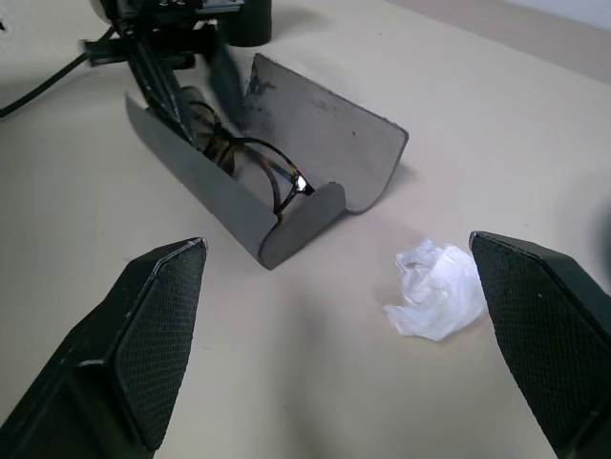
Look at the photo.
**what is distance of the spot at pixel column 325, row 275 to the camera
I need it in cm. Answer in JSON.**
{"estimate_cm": 19.3}

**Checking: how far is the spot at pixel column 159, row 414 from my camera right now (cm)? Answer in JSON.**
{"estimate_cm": 6.9}

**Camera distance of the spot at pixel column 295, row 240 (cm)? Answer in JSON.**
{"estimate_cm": 19.6}

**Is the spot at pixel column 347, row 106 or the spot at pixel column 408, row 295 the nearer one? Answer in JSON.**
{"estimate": "spot at pixel column 408, row 295"}

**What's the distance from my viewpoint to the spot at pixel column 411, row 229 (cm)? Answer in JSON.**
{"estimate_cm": 21.8}

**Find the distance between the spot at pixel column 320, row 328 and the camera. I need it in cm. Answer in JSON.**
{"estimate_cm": 17.0}

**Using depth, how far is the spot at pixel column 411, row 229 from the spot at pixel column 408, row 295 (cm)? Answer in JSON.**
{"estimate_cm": 6.0}

